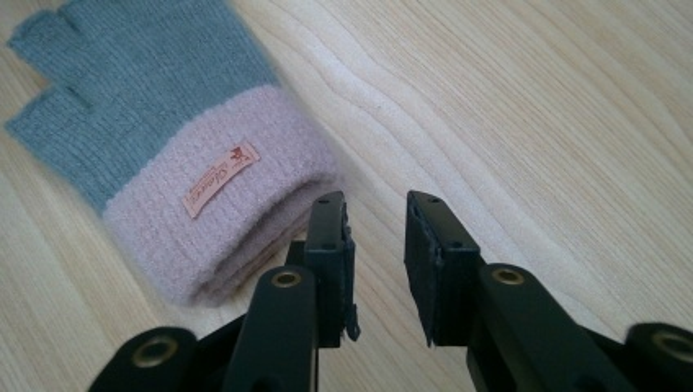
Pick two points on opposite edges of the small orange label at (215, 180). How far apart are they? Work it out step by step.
Actual span ≈ 3.1 cm
Edge pixels: (186, 206), (252, 147)
Span in the image = √((252 - 186)² + (206 - 147)²) = 89 px
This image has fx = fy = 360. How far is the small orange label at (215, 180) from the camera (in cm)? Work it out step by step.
Depth = focal length · actual span / span in the image = 360 · 3.1 / 89 = 12.5 cm
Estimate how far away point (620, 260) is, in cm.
16.0
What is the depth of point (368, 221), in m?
0.162
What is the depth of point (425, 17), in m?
0.191
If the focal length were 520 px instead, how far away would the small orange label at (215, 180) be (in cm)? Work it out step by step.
Depth = focal length · actual span / span in the image = 520 · 3.1 / 89 = 18.1 cm
